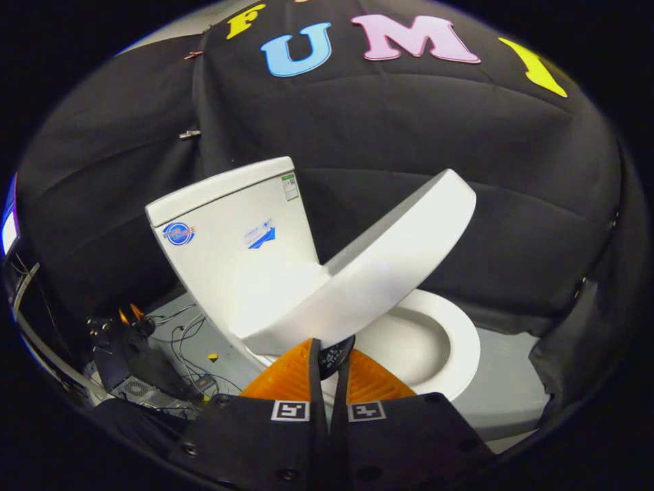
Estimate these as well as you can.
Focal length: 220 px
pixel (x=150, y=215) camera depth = 268 mm
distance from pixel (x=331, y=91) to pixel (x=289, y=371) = 807 mm
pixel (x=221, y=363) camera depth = 719 mm
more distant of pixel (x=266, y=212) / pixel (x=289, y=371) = pixel (x=266, y=212)
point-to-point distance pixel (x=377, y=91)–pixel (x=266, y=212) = 522 mm
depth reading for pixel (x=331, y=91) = 566 mm
